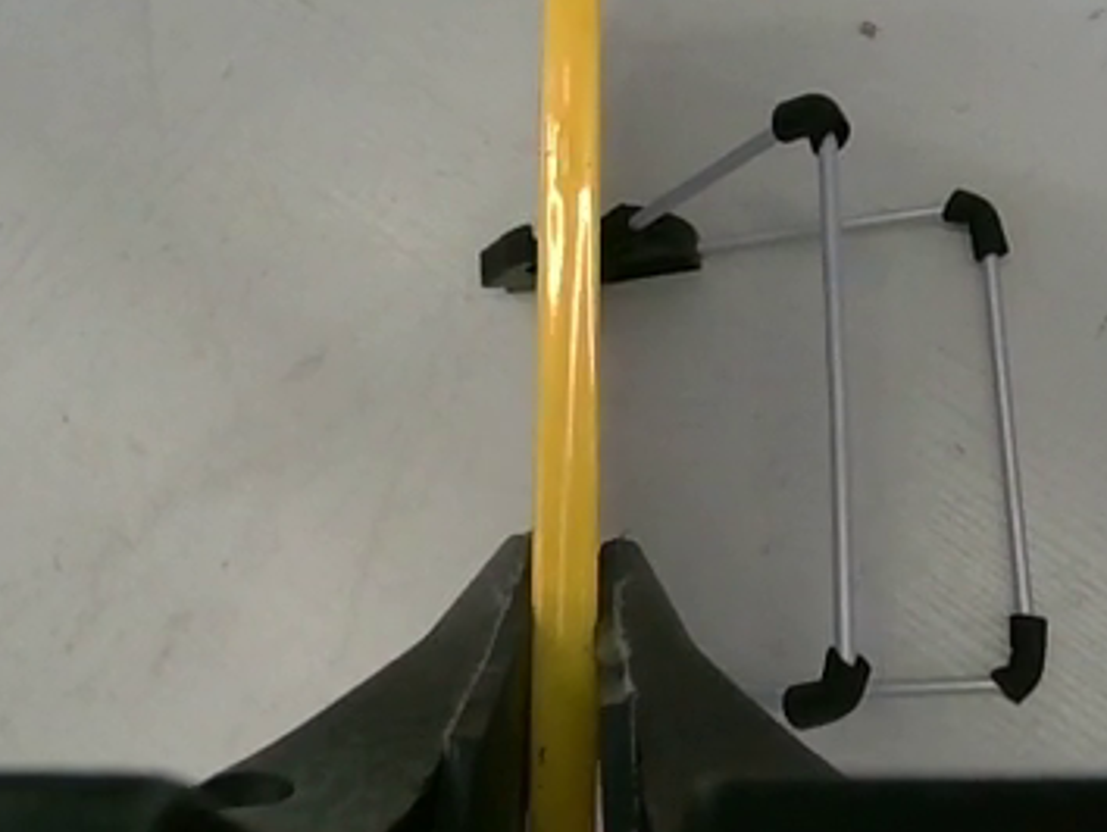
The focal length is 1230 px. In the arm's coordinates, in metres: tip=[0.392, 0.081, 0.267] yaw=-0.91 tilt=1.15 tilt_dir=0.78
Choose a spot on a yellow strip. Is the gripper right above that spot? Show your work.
Yellow strip: at (567, 286)
Where the gripper would land: (813, 674)
Error right in the picture: about 0.008 m, ignoring height (the point only appears left of the landing spot because of the viewpoint)
Error up in the picture: about 0.024 m
Picture right, in the arm's axes = (cos(yaw), sin(yaw)) = (cos(-0.91), sin(-0.91)) = (0.614, -0.790)
Picture up, in the arm's axes = (-sin(yaw), cos(yaw)) = (0.790, 0.614)
Move = error right * picture right + error up * picture up = 0.008 * (0.614, -0.790) + 0.024 * (0.790, 0.614) = (0.024, 0.008) m
New position = tip + move = (0.392, 0.081) + (0.024, 0.008) = (0.416, 0.089) m
Distance to move = sqrt(0.024^2 + 0.008^2) = 0.025 m
Lined up (within 0.02 m)? 0.025 >= 0.02, so no
